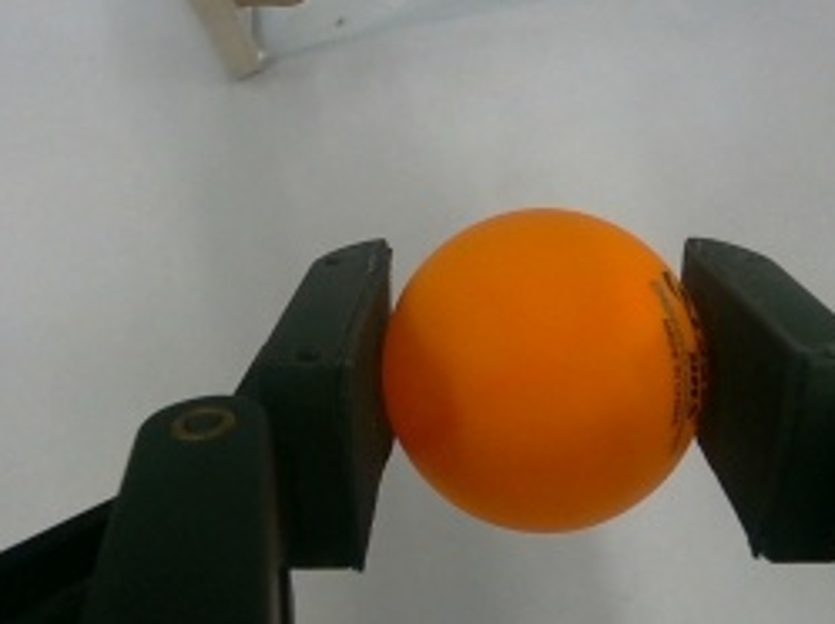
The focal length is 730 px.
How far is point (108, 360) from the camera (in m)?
0.204
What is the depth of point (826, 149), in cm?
19.3
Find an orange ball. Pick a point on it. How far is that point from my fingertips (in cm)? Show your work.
Where the fingertips would meet: at (542, 357), depth ≈ 11.2 cm
Orange ball: at (541, 350), depth ≈ 8.5 cm
Forward = object depth - fingertip depth = 8.5 - 11.2 = -2.7 cm
Right of the fingertips ≈ -0.2 cm
Down from the fingertips ≈ -0.2 cm
Total distance = sqrt(forward^2 + right^2 + down^2) = sqrt((-2.7)^2 + (-0.2)^2 + (-0.2)^2) = 2.7 cm
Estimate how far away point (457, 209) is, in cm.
20.0
